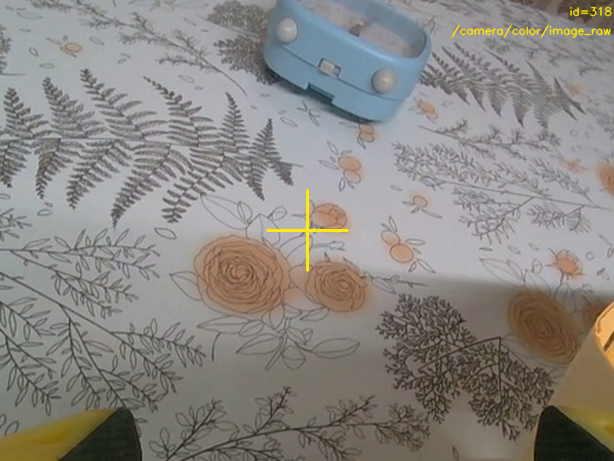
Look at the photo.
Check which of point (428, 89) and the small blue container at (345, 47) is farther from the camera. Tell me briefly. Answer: Point (428, 89) is the farther one.
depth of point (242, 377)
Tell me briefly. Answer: The camera is 19.4 cm from point (242, 377).
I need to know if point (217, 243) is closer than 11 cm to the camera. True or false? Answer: false
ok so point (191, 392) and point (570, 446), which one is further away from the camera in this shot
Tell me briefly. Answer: That would be point (191, 392).
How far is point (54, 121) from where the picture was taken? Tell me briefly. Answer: It's 24.7 cm away.
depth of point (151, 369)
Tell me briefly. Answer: 18.7 cm.
